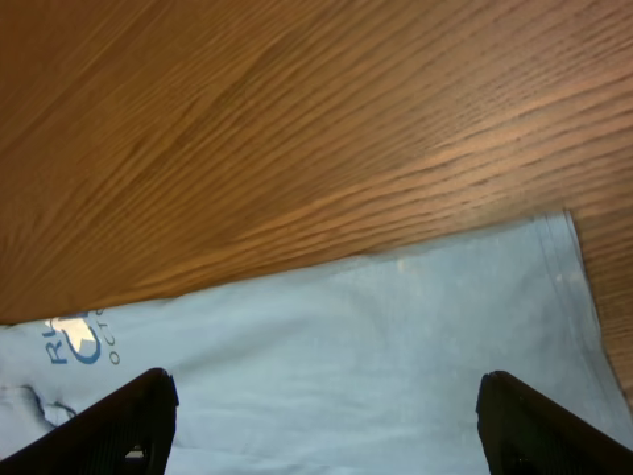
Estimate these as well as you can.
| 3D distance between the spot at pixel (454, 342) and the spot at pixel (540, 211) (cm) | 9.5 |
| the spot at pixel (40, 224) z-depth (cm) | 48.4 |
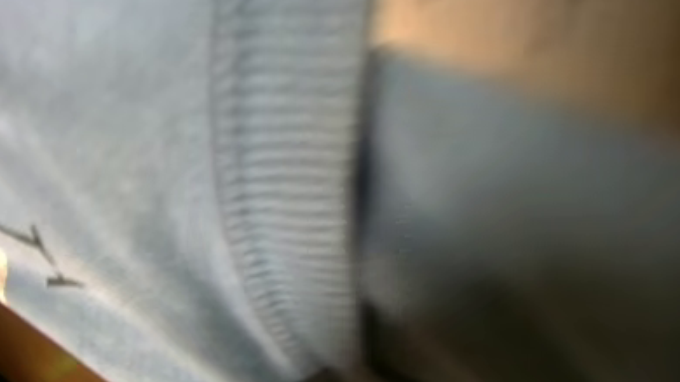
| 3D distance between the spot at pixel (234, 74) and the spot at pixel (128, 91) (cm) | 1.7 |
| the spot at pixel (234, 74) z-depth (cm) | 6.2 |
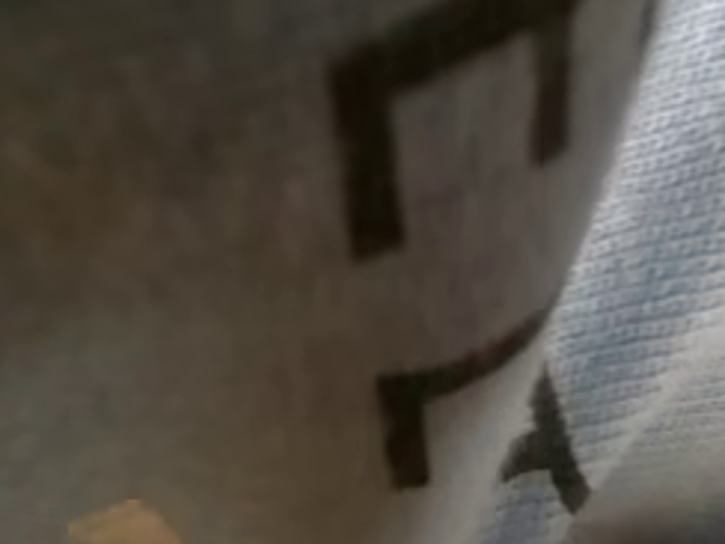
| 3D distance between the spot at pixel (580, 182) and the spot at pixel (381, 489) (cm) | 2.8 |
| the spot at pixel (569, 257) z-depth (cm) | 7.2 |
